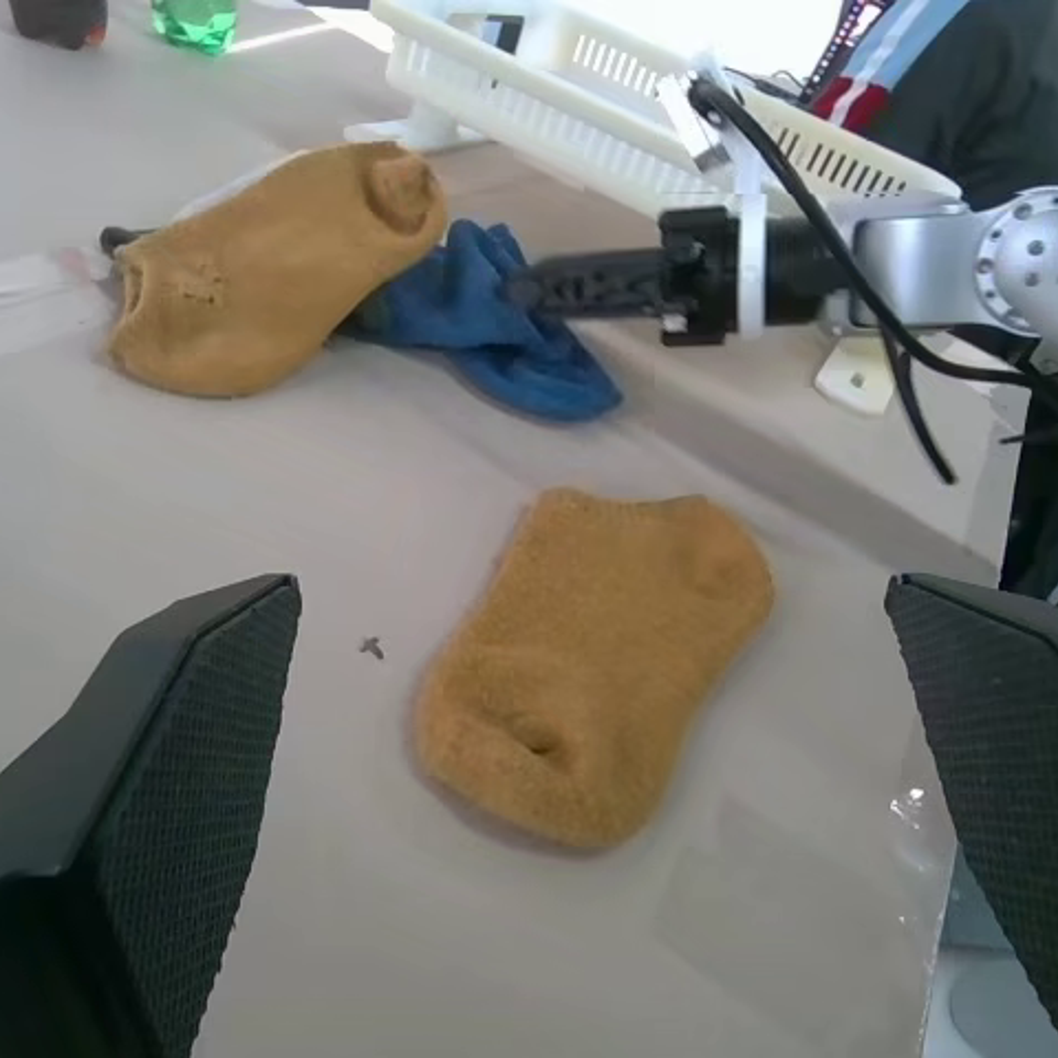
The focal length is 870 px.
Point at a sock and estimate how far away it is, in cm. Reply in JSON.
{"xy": [565, 693], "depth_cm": 24.6}
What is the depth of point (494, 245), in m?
0.422
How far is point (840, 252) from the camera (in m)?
0.329
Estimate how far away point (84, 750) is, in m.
0.065
